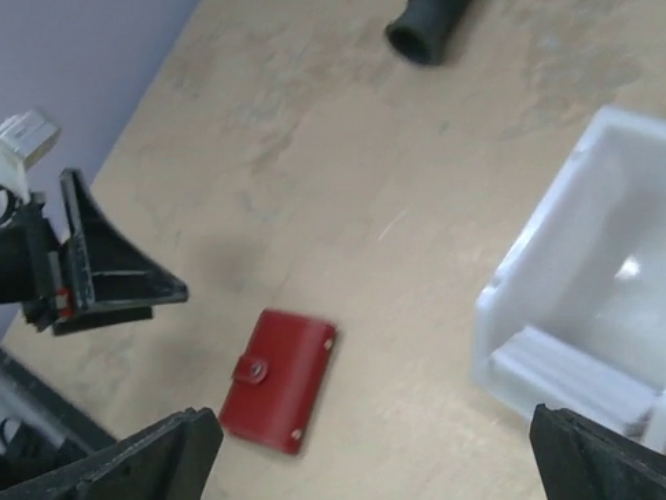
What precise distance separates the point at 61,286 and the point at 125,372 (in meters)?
0.194

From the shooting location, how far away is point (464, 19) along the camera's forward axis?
1.810 ft

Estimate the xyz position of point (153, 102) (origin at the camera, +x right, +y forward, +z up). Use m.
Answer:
(-0.226, 0.787, 0.186)

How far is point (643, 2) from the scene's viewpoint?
45.6cm

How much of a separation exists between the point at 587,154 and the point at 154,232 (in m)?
0.475

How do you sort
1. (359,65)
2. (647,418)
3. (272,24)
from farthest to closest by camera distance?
(272,24) → (359,65) → (647,418)

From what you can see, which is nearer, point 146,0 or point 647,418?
point 647,418

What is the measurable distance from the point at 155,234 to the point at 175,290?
0.725 ft

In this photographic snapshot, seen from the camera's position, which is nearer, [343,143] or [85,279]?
[85,279]

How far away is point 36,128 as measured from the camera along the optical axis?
1.506ft

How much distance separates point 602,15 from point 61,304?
46.3 centimetres

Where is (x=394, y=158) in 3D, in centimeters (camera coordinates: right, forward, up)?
(5.5, 52.5, 7.9)

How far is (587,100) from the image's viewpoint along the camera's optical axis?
44.4cm

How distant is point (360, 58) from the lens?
1.993 ft

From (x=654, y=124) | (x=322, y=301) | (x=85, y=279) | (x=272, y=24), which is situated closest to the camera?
(x=654, y=124)

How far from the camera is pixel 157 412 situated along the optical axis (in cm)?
54.9

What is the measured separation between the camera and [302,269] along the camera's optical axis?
20.74 inches

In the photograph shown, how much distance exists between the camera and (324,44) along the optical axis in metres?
0.648

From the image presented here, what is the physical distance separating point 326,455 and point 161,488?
341mm

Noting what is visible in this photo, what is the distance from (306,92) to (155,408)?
1.129 feet

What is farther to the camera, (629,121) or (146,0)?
(146,0)

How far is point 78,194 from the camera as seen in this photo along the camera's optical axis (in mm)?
429

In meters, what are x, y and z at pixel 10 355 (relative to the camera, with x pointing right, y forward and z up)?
(-0.377, 0.720, -0.124)
